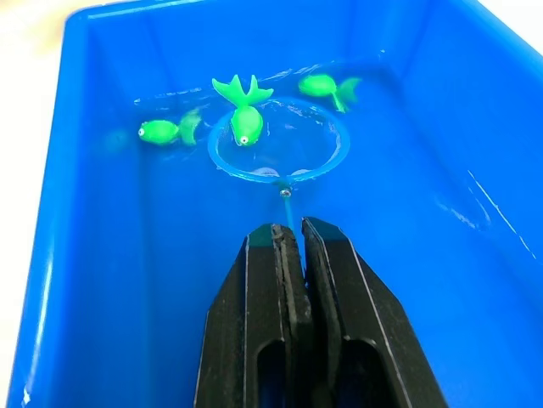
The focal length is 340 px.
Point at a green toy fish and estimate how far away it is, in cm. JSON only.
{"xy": [314, 85], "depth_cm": 21.3}
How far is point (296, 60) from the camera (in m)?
0.213
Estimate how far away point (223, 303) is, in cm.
6.3
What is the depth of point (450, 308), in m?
0.149
